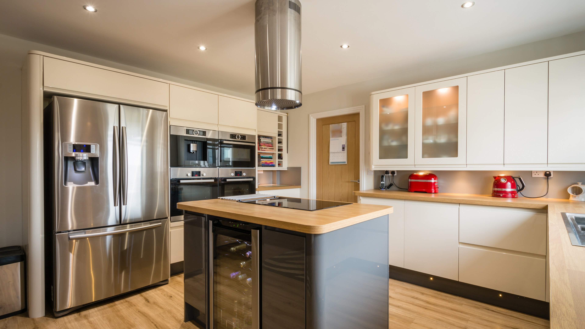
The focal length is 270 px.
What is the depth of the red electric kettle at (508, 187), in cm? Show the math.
Edges: (492, 186), (524, 186)
Real span ≈ 30.0 cm
Span in pixels = 524 − 492 = 32 px
Distance from the camera = focal length × real span ÷ span in pixels = 270 × 30.0 ÷ 32 = 253.1 cm
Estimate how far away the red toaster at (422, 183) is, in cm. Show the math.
Edges: (408, 181), (437, 182)
Real span ≈ 31.9 cm
Span in pixels = √((437 − 408)² + (182 − 181)²) = 29 px
Distance from the camera = focal length × real span ÷ span in pixels = 270 × 31.9 ÷ 29 = 297.0 cm
